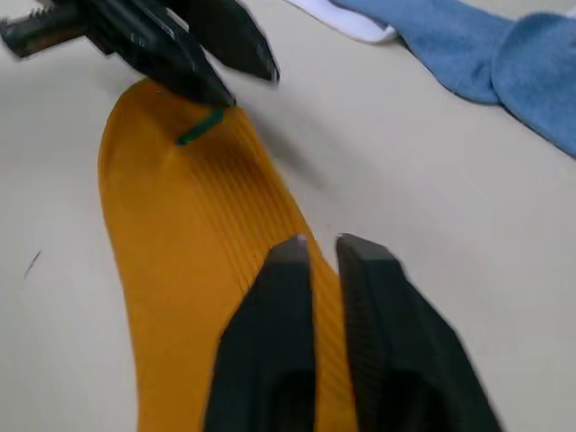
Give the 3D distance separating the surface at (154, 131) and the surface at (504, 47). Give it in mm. I get 199 mm.
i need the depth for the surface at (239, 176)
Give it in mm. Roughly 182 mm.
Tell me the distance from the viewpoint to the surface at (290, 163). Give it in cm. Approximately 20.1 cm.
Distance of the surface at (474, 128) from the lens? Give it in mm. Depth: 212 mm.
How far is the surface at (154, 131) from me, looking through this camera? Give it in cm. I'd say 19.9 cm.
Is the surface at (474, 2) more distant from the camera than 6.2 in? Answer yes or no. Yes.
